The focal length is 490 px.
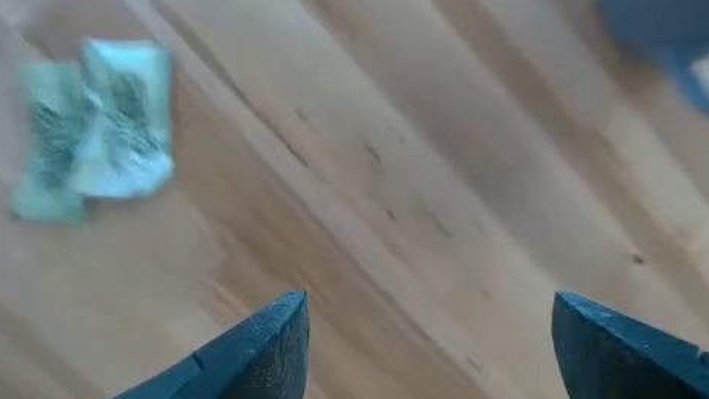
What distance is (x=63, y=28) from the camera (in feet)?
0.67

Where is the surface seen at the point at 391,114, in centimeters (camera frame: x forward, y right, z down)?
(21.7, 1.7, -3.7)

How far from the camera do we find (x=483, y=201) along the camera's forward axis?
0.727 feet

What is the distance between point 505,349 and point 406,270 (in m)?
0.06

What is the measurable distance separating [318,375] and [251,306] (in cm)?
4.2

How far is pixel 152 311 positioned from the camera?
206mm

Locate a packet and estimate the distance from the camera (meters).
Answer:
[93,131], 0.201 meters

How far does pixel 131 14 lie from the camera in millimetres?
206

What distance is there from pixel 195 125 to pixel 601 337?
0.575 ft

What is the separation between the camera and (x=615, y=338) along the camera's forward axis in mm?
77

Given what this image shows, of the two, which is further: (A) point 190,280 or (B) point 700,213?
(B) point 700,213

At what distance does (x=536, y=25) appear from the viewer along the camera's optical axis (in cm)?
22.4

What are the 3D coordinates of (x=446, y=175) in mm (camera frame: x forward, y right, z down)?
(220, 42, -10)

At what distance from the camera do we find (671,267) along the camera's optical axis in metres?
0.23

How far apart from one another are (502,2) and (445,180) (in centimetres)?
8.5

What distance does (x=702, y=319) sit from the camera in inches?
9.21

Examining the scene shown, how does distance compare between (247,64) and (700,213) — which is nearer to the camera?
(247,64)

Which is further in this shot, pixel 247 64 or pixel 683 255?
pixel 683 255
